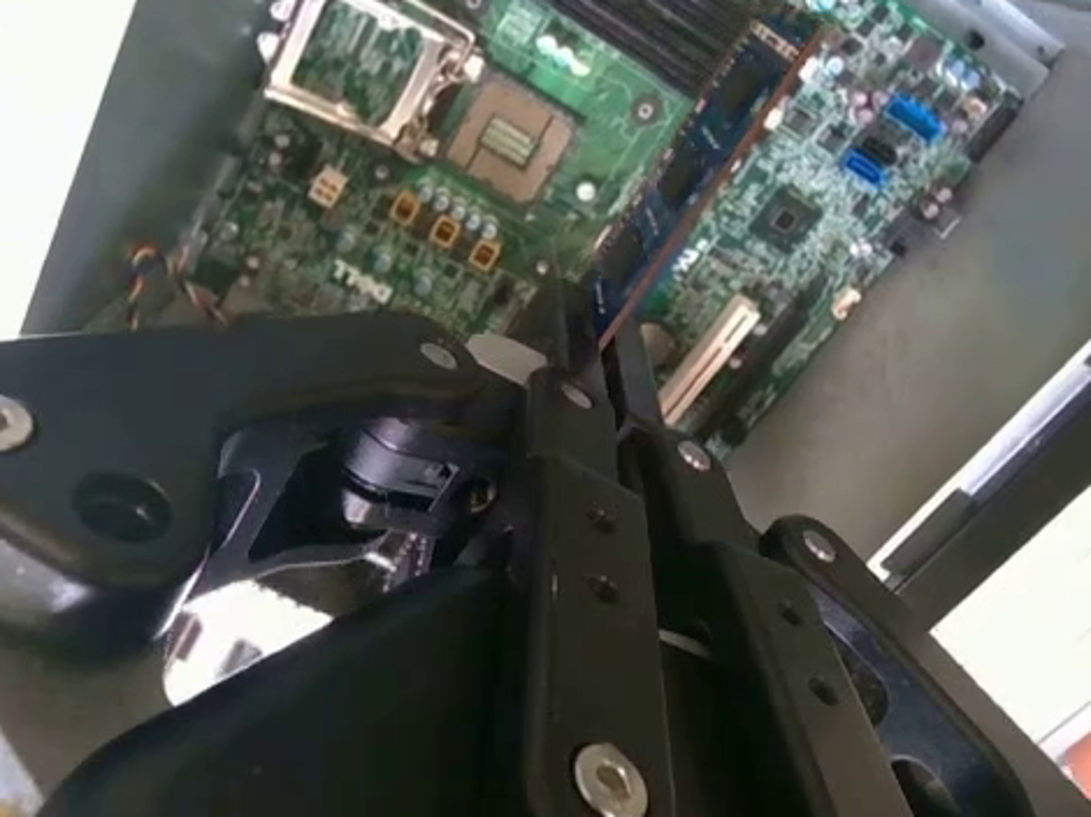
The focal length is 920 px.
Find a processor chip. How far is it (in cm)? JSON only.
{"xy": [511, 138], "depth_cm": 35.5}
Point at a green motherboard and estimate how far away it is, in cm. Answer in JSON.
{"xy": [330, 221], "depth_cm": 36.9}
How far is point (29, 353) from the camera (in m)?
0.079
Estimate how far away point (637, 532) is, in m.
0.094
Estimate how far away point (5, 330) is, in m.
0.245
